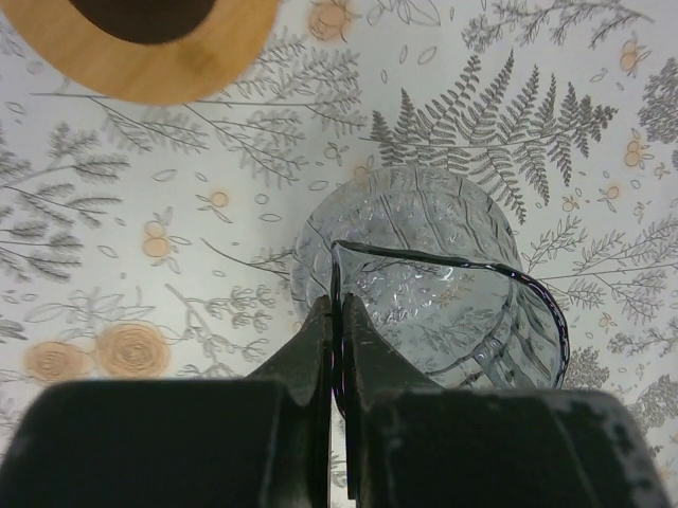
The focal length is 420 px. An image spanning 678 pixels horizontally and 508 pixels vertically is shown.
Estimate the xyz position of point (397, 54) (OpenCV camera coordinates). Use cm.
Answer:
(2.8, -10.6, 21.9)

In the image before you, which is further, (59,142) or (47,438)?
(59,142)

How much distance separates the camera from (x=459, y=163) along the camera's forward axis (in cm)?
24.4

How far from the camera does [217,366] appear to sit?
24.9cm

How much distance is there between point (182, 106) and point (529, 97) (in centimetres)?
19.3

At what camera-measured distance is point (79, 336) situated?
8.91 inches

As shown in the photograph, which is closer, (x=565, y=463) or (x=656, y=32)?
(x=565, y=463)

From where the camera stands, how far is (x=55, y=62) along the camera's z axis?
0.179 metres

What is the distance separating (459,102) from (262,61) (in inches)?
4.31

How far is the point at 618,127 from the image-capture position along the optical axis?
0.851ft

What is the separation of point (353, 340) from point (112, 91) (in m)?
0.169

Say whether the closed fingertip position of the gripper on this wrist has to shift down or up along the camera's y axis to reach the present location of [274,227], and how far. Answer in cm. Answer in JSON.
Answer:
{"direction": "up", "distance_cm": 3.5}

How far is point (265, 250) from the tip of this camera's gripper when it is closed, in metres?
0.098

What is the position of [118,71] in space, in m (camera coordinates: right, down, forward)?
(-0.103, -0.083, 0.185)

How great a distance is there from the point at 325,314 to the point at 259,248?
118 mm

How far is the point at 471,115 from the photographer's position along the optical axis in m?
0.237

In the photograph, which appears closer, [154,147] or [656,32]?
[154,147]

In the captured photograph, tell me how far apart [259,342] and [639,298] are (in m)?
0.276

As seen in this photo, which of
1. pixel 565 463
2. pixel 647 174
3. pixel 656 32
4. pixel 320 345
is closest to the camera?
pixel 565 463

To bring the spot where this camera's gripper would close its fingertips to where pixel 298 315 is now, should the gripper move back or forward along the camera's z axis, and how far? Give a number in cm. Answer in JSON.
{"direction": "forward", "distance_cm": 8.7}

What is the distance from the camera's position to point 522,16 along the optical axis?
0.743 ft

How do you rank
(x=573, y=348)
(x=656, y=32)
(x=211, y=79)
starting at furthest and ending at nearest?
(x=573, y=348) → (x=656, y=32) → (x=211, y=79)

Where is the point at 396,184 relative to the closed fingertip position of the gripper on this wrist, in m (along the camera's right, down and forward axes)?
(0.027, -0.054, 0.051)

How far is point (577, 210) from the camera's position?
0.889 ft

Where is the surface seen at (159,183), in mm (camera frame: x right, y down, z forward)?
(-96, -37, 213)

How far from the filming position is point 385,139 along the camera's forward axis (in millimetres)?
230

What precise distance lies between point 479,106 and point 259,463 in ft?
0.799
